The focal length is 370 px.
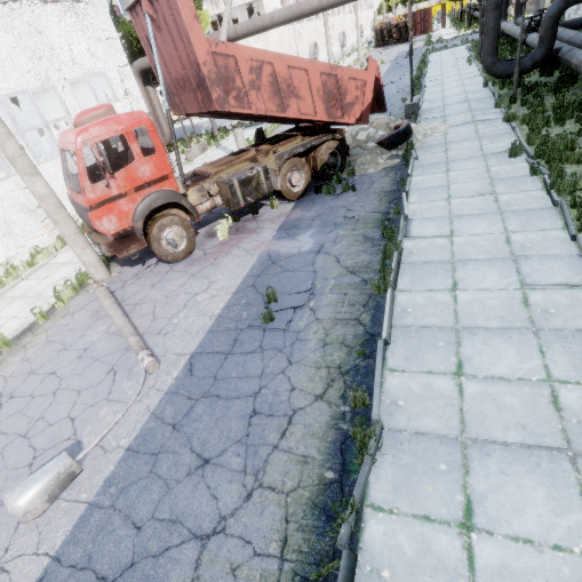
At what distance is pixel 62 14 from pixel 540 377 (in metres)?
21.2

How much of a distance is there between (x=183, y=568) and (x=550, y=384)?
4789 millimetres

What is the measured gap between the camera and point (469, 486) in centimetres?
382

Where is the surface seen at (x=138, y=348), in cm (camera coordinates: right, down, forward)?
(-287, 109, 668)

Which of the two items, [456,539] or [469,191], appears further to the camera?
[469,191]

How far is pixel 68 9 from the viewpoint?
16.0 m

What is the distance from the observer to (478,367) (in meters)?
5.08

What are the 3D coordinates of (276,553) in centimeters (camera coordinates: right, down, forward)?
(-16, 272, 361)

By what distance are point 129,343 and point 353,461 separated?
4843mm

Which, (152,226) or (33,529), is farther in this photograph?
(152,226)

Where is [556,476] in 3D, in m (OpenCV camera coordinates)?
(2.68, 1.89, 3.75)

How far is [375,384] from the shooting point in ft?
16.4

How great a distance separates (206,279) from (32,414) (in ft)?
14.8

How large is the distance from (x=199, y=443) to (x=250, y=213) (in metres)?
8.48

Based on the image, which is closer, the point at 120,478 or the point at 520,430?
the point at 520,430

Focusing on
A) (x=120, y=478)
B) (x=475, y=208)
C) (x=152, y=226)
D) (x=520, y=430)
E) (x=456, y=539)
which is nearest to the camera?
(x=456, y=539)

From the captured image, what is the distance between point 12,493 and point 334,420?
4297 mm

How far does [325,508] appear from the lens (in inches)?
154

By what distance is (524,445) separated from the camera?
4070mm

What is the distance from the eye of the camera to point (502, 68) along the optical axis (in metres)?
15.9

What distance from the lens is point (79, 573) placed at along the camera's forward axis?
3.81 metres

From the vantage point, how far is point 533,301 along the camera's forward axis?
593 cm

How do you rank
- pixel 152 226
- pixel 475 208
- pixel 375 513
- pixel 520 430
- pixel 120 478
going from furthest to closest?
pixel 152 226 → pixel 475 208 → pixel 120 478 → pixel 520 430 → pixel 375 513
